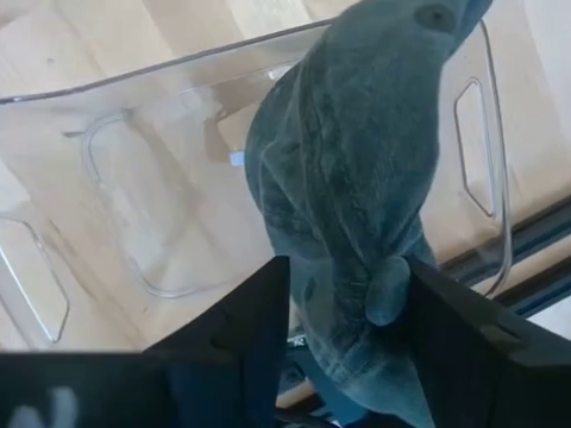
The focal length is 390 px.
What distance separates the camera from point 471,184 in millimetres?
295

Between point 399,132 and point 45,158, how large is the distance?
0.269 metres

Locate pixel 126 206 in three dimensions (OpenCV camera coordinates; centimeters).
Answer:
(-11.5, -0.6, 28.8)

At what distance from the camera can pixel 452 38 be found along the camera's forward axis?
0.097 meters

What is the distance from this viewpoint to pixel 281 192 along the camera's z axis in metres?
0.108

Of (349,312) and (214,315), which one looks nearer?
(214,315)

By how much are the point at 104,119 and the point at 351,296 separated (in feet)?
0.798

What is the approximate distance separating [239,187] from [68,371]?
0.829 ft

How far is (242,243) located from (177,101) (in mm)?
111

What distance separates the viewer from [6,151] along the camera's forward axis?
0.904ft

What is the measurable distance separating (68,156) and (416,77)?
0.261m

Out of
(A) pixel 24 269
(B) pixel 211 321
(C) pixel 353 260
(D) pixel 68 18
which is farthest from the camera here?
(A) pixel 24 269

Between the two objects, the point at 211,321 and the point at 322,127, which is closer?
the point at 211,321

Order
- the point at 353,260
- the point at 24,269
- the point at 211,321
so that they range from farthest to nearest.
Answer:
1. the point at 24,269
2. the point at 353,260
3. the point at 211,321

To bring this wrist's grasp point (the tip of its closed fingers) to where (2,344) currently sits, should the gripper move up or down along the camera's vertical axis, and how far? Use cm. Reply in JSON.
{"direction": "down", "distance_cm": 8.3}

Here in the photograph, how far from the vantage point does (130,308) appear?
1.017 feet

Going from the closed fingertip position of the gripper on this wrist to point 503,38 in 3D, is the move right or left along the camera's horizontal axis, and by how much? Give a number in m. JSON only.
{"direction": "right", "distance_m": 0.140}

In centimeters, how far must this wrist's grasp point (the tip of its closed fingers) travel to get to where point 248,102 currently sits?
19.4

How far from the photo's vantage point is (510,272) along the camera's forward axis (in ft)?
1.005

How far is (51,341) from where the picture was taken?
1.034ft

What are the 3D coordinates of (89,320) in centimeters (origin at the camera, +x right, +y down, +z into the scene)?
(-15.2, 8.3, 31.1)

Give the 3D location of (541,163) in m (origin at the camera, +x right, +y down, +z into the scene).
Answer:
(0.204, -0.040, 0.292)

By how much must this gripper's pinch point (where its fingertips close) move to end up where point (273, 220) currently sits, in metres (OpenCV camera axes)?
(-0.021, -0.016, 0.004)

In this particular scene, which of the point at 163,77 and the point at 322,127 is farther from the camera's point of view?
the point at 163,77

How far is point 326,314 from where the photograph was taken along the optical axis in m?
0.097

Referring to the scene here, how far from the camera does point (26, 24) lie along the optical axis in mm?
255

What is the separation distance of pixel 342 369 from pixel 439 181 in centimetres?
23.2
